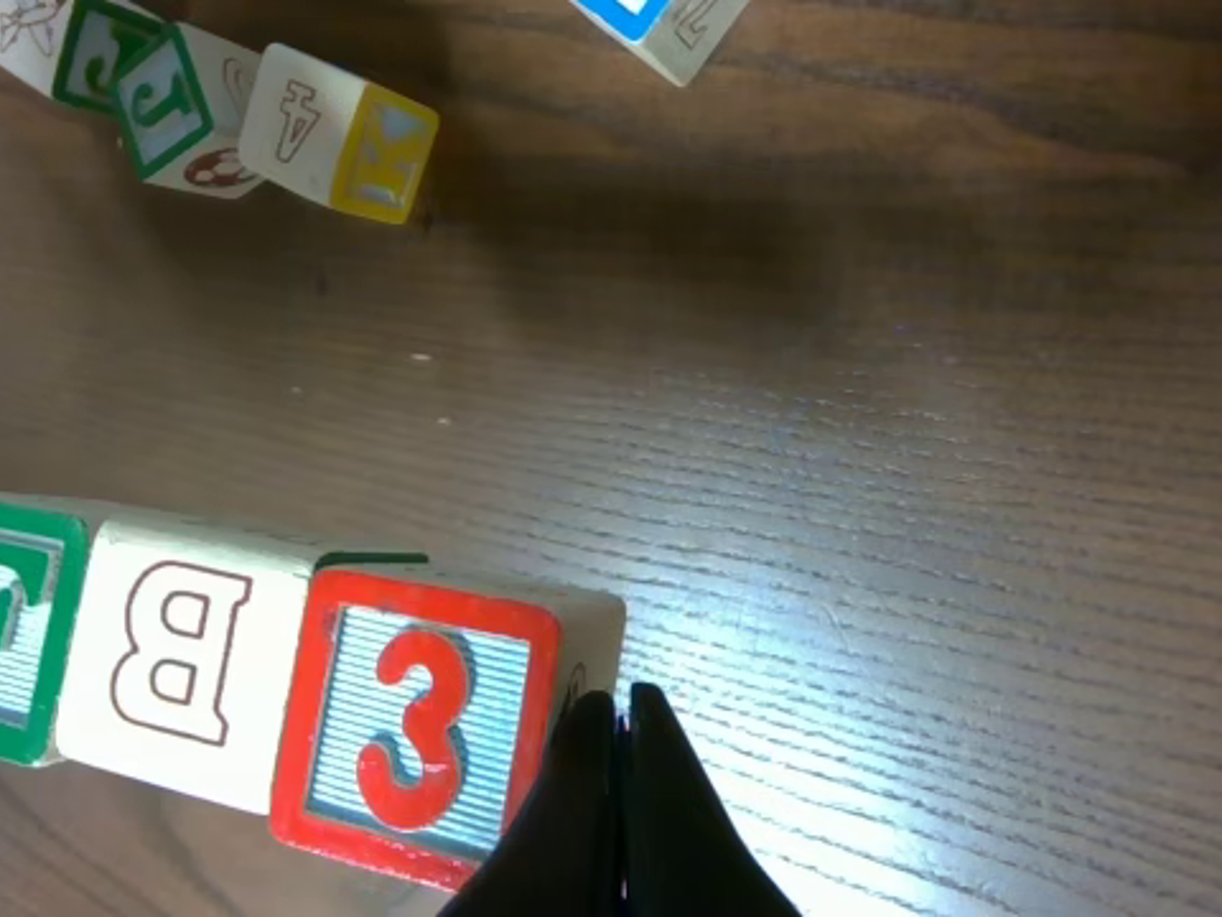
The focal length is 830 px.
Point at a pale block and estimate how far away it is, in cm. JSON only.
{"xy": [339, 136], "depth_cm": 18.3}
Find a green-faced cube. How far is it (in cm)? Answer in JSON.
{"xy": [187, 77], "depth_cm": 19.9}
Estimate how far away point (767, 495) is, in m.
0.186
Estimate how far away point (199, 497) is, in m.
0.256
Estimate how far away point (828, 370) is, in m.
0.177
